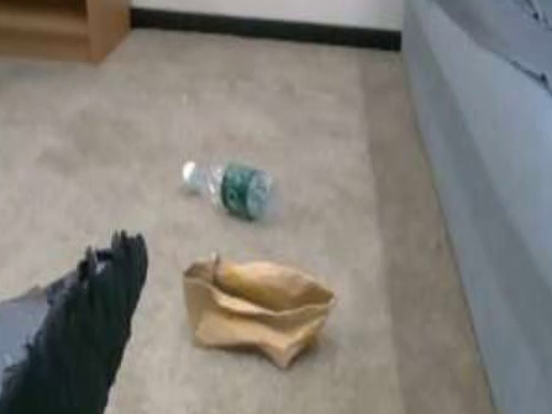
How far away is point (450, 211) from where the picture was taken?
0.98 meters

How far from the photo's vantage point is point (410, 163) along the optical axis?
122.5 centimetres

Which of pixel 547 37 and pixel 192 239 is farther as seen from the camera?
pixel 192 239

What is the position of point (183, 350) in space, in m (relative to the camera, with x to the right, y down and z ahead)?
(-0.113, 0.135, 0.763)

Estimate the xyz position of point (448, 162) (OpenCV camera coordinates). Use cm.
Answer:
(28.8, -5.5, 98.0)

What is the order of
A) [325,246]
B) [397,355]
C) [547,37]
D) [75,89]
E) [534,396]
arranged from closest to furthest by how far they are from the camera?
[534,396]
[547,37]
[397,355]
[325,246]
[75,89]

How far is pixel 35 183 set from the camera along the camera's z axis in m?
1.10

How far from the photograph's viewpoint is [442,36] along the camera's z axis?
1002mm

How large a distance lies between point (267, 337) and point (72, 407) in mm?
656

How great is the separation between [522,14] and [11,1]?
152.5cm

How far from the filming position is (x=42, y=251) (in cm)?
93.3

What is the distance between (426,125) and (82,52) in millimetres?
908

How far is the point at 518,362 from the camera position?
23.74 inches

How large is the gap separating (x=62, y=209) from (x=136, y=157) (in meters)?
0.20

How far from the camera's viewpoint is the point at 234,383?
0.72 meters

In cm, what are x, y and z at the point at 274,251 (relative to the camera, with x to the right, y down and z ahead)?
(0.1, 5.4, 95.0)

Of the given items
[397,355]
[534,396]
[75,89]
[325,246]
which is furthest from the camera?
[75,89]

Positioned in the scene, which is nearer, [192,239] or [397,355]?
[397,355]

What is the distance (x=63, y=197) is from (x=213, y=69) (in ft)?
2.15

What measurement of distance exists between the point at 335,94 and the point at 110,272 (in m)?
1.45

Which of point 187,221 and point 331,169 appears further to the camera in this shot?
point 331,169

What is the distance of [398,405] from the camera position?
690 mm

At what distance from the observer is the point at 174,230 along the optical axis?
98.8cm
